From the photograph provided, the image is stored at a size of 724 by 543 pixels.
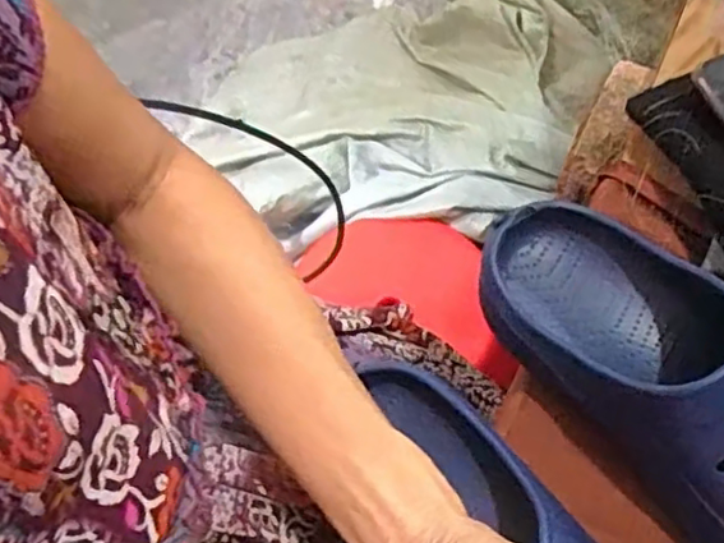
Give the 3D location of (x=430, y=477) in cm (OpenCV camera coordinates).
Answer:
(3.1, 9.3, 34.3)

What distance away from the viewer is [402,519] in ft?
1.09

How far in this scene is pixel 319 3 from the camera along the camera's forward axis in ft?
4.97

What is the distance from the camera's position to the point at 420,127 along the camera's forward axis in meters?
1.03

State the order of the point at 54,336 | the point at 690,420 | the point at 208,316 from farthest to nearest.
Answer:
the point at 208,316 > the point at 690,420 > the point at 54,336

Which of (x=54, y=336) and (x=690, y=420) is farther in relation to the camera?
(x=690, y=420)

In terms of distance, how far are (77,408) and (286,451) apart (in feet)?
0.35

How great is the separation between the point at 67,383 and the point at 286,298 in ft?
0.41

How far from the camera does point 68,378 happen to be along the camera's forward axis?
0.28m

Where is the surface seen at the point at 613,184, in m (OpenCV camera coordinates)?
(0.157, -0.054, 0.474)

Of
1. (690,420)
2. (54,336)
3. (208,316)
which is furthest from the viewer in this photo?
(208,316)

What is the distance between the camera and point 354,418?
35.8 centimetres

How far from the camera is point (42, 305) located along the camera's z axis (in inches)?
10.57

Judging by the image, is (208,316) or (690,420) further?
(208,316)

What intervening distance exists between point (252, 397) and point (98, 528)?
0.09 m

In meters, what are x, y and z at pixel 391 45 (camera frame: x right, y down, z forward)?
(0.051, -0.315, 1.173)

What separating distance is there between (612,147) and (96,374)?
1.206ft

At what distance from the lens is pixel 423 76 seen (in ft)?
3.73

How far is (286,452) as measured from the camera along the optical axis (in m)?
0.36

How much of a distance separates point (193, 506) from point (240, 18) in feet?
4.29

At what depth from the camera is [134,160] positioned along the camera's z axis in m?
0.38

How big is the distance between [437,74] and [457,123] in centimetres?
13.9
